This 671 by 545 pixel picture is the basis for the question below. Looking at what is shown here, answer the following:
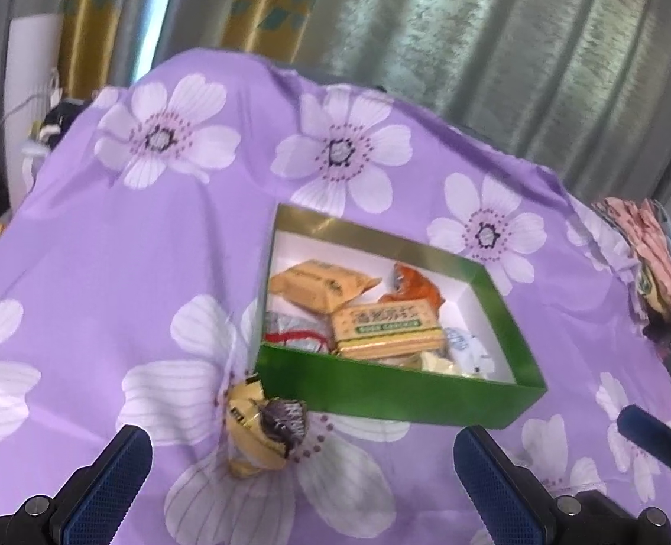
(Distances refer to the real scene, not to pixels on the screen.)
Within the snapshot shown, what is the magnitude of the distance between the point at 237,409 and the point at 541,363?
427mm

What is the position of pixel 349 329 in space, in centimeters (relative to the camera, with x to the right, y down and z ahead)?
(1.3, 5.1, 32.4)

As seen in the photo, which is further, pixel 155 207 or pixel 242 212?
pixel 242 212

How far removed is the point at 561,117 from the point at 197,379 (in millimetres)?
1261

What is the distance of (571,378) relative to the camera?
1.450 ft

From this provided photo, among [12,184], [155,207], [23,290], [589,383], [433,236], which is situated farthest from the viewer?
[12,184]

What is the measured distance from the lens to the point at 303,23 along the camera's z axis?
83.3cm

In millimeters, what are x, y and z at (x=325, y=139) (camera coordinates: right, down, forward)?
(-13, -210, 546)

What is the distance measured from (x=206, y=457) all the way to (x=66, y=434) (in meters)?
0.101

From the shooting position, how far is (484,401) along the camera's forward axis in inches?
11.20

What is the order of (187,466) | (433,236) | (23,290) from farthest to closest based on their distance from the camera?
(433,236) > (23,290) > (187,466)

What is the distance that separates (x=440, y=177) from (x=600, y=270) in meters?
0.384

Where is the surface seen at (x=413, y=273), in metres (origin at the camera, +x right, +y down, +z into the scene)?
(0.088, 0.000, 0.404)

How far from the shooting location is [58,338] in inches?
8.88

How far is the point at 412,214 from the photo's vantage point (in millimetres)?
605

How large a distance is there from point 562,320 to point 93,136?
0.818 meters

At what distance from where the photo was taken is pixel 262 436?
0.195m

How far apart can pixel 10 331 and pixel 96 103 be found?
44.4cm

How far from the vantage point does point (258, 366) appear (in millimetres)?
234

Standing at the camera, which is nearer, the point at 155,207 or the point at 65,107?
the point at 155,207

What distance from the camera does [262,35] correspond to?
0.784 m

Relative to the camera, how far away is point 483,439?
9.2cm

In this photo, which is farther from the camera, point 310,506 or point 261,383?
point 261,383
